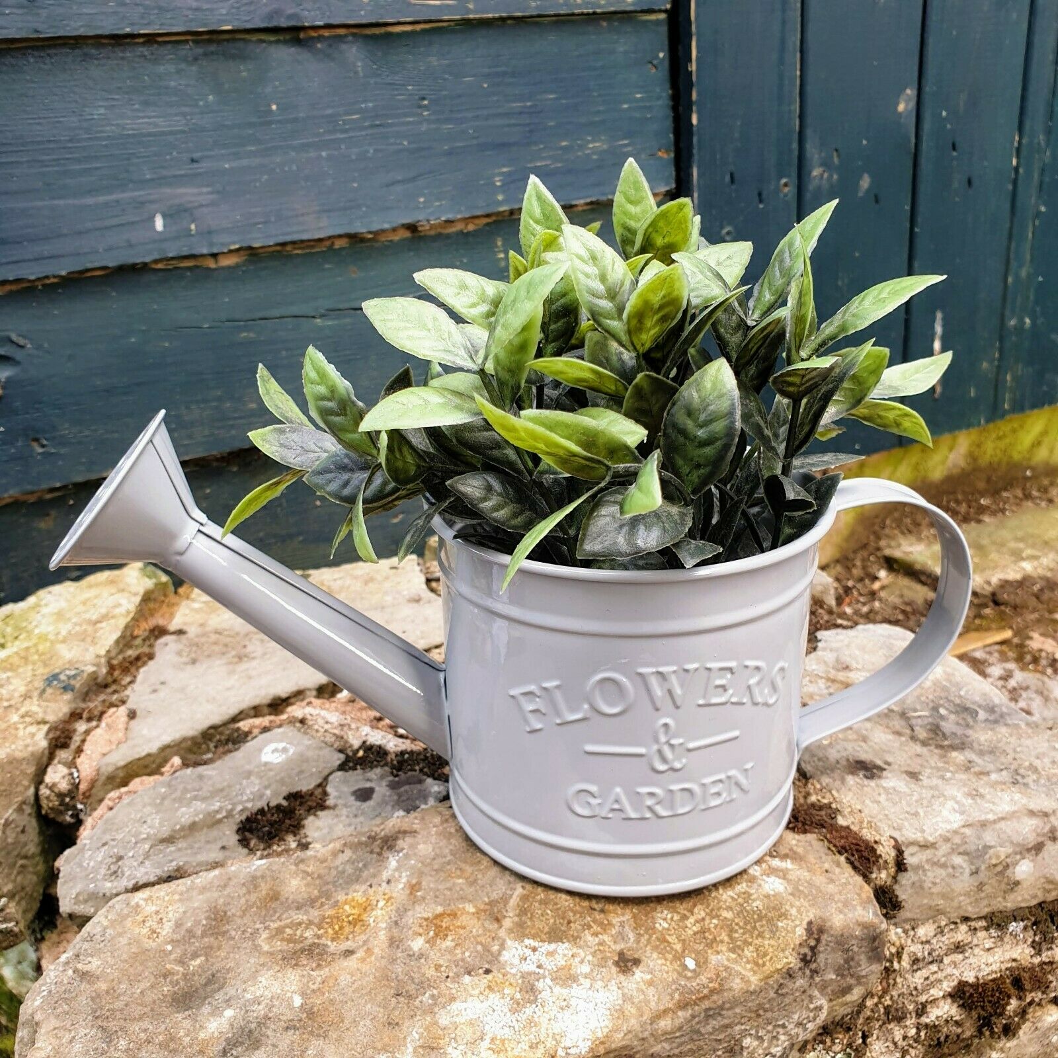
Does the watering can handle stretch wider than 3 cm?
Yes.
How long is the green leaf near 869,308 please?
My estimate is 4.8 cm.
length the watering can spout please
Around 13.5 cm, longest side.
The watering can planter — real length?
Around 26.9 cm, longest side.
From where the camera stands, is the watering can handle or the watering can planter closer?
Pretty sure it's the watering can planter.
